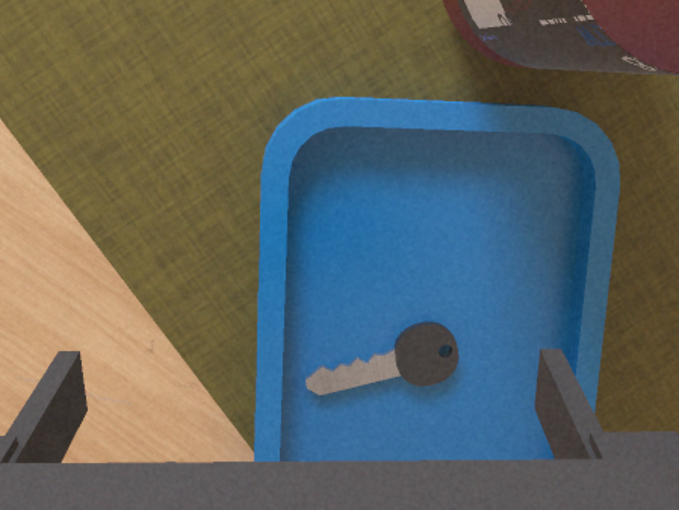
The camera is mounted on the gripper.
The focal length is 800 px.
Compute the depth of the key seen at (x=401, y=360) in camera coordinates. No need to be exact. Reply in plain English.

The depth is 230 millimeters.

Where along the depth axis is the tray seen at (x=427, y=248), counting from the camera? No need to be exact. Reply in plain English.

Around 225 millimeters.

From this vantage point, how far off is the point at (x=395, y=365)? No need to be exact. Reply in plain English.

Looks like 230 millimeters.

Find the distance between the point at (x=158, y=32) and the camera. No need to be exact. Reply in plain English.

207 millimeters from the camera.

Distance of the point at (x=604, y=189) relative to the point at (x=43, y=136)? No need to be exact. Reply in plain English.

Best guess: 151 millimeters.

